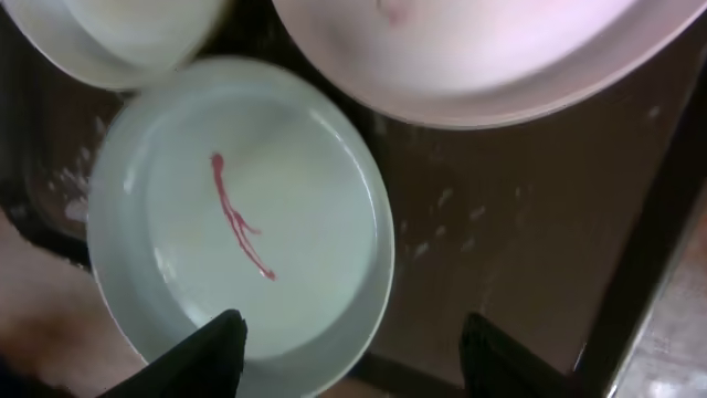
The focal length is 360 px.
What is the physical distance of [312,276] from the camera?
0.205 m

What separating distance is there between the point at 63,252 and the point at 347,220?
0.773ft

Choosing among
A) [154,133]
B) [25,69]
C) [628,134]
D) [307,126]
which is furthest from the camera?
[25,69]

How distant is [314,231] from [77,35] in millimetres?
199

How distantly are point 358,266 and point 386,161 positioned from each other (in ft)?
0.192

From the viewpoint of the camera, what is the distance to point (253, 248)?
214mm

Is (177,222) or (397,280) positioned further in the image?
(177,222)

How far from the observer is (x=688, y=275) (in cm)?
15.5

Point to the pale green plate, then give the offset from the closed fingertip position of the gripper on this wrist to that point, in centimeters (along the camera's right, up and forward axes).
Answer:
(244, 231), offset (-6.3, 1.5, 12.0)

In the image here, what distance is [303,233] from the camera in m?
0.203

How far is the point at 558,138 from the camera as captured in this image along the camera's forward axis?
161 mm

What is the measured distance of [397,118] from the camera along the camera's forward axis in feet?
0.547

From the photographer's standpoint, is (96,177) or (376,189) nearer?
(376,189)

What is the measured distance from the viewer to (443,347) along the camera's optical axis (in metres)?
0.193

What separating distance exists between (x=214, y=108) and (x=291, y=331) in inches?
5.40

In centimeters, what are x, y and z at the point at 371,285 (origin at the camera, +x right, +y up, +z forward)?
(1.1, -4.7, 19.1)

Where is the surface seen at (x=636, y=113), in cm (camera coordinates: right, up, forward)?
(12.2, 3.6, 15.0)

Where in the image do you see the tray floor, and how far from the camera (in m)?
(498, 231), 0.175 m

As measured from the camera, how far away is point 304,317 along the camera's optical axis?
210 mm
